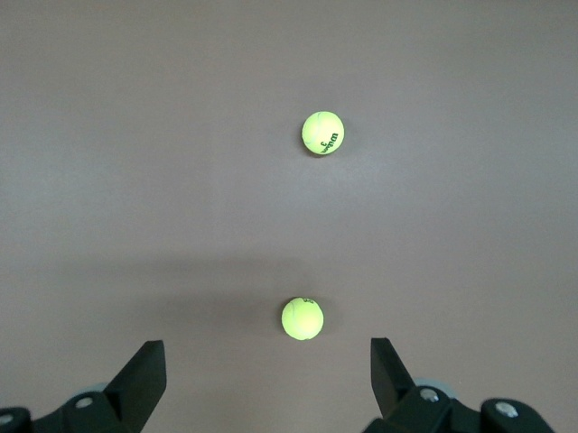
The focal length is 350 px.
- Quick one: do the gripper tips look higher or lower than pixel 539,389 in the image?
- higher
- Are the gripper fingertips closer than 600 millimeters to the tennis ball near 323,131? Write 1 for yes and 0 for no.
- 1
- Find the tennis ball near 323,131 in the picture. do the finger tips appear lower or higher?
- lower
